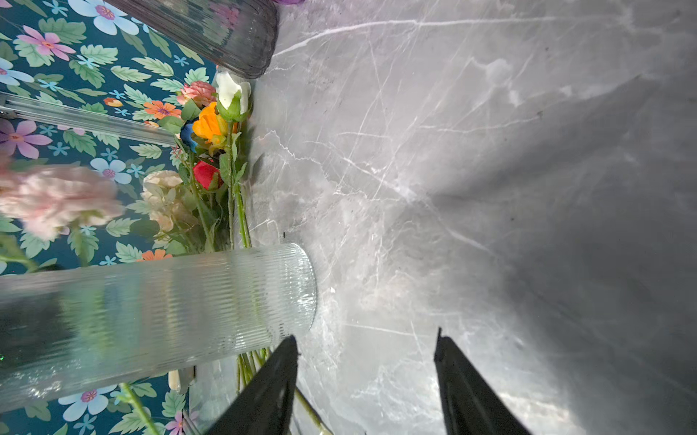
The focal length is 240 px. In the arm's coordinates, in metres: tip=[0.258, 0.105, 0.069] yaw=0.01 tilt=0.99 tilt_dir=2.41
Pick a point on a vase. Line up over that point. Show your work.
Vase: at (98, 327)
Where the gripper would land: (441, 319)
Offset right in the picture ~ -0.144 m
Offset up in the picture ~ -0.007 m
Picture right, in the arm's axes = (cos(yaw), sin(yaw)) = (cos(0.01), sin(0.01)) = (1.000, 0.010)
Picture up, in the arm's axes = (-sin(yaw), cos(yaw)) = (-0.010, 1.000)
Move = offset right * picture right + offset up * picture up = -0.144 * (1.000, 0.010) + (-0.007) * (-0.010, 1.000) = (-0.144, -0.008) m
Target = tip + move = (0.258, 0.105) + (-0.144, -0.008) = (0.114, 0.097) m
Length of the move = sqrt((-0.144)**2 + (-0.008)**2) = 0.144 m
Lined up before the move (within 0.02 m)? 0.144 >= 0.02, so no
